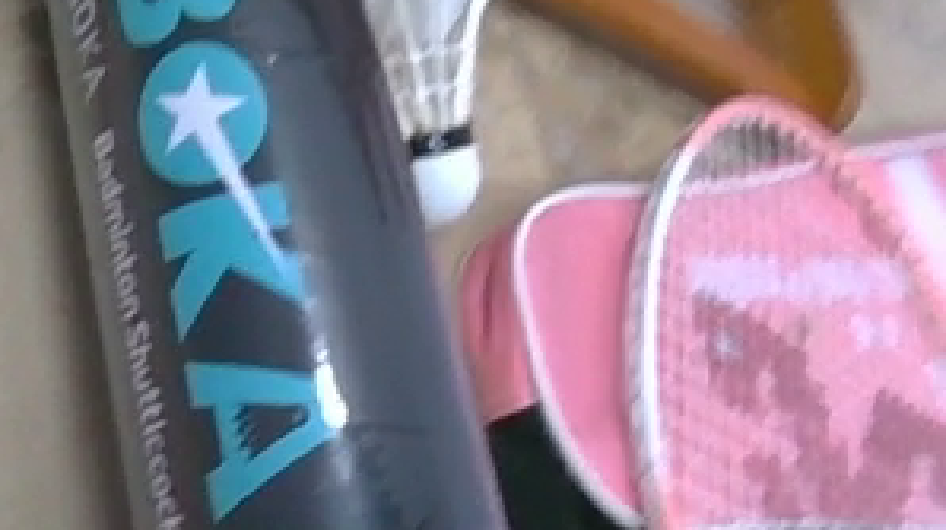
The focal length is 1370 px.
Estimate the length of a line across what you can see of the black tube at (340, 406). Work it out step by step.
Physical size ~ 6.1 cm
Edge pixels: (124, 460), (460, 377)
Apparent size = sqrt((460 - 124)**2 + (460 - 377)**2) = 346 px
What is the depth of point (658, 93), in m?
0.478
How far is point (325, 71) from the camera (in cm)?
25.6
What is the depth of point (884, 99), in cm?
61.9
